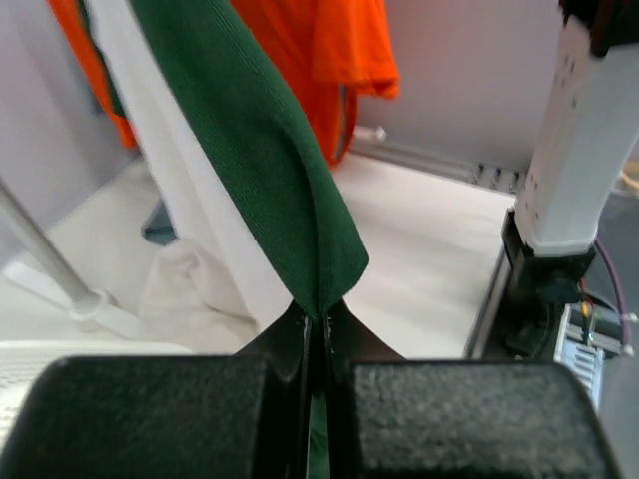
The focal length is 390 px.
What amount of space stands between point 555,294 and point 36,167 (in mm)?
792

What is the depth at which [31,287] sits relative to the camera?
57.9cm

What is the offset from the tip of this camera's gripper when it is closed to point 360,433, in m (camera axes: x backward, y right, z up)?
(0.117, 0.005, 0.002)

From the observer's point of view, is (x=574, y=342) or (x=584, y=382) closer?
(x=584, y=382)

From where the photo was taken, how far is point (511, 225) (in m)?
0.40

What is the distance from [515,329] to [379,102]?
46.6cm

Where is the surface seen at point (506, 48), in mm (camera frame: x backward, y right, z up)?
(-559, 266, 281)

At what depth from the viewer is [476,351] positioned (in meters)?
0.45

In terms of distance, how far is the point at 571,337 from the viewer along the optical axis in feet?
1.48

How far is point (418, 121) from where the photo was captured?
28.12 inches

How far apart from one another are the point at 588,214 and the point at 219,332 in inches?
16.82

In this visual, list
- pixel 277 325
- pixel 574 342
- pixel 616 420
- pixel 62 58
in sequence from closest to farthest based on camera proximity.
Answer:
1. pixel 277 325
2. pixel 616 420
3. pixel 574 342
4. pixel 62 58

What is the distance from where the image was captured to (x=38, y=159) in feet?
2.15

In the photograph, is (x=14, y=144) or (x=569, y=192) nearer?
(x=569, y=192)

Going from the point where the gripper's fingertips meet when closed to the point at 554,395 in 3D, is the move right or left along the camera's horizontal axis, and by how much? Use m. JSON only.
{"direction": "right", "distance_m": 0.021}

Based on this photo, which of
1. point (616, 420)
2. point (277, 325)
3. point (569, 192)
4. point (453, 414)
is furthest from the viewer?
point (616, 420)

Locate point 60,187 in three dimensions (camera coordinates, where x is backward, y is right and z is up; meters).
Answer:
(-0.702, -0.477, 0.101)

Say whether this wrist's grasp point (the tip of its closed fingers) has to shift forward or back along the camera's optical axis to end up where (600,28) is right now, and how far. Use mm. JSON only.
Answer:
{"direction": "forward", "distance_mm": 69}

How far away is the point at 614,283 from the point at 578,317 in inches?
2.45

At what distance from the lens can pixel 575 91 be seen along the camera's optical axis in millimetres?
254

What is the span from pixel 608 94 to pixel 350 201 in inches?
16.36

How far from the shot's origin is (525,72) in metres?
0.57

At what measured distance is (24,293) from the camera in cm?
59.4

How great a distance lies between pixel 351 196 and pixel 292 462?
59.8 centimetres

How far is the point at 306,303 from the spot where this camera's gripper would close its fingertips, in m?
0.03

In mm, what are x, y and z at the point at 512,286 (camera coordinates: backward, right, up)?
(-444, 217, -51)

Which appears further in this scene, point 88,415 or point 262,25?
point 262,25
